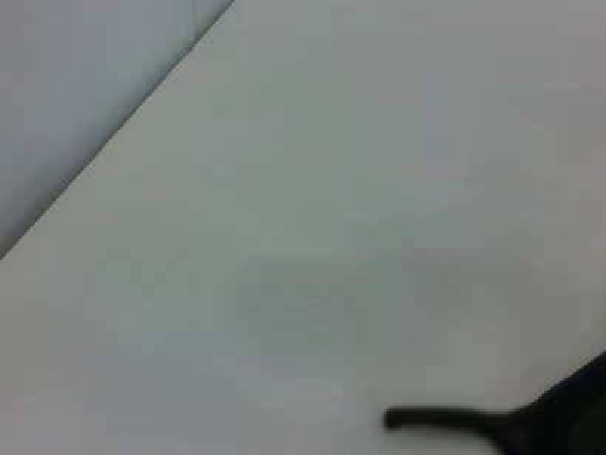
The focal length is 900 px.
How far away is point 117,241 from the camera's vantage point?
0.454m

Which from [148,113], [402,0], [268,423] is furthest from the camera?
[402,0]

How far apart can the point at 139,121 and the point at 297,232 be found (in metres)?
0.125

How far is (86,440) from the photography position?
0.376 metres

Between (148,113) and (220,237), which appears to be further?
(148,113)

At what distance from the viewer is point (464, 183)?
49.2cm

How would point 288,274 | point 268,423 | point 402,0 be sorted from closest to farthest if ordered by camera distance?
point 268,423 < point 288,274 < point 402,0

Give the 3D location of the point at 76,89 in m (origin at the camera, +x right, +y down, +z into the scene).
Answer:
(-0.119, -0.073, 0.468)

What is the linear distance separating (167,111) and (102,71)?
0.052m

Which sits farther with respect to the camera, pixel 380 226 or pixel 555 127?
pixel 555 127

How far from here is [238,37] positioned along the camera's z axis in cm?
57.8

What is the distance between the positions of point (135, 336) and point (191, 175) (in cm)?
11.1

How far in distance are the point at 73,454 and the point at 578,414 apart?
0.701 ft

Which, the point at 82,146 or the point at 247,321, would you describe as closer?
the point at 247,321

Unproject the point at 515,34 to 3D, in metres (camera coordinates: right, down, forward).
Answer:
(0.133, -0.122, 0.587)

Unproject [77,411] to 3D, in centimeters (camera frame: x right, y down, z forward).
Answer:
(-9.8, 8.0, 38.6)

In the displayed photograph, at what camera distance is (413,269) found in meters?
0.449

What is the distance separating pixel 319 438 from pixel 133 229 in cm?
15.1

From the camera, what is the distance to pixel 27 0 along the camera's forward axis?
403 millimetres

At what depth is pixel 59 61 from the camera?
0.445 meters

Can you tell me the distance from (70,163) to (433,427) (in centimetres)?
24.3

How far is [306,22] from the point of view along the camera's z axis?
59.1cm

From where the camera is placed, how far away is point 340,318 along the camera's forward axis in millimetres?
427
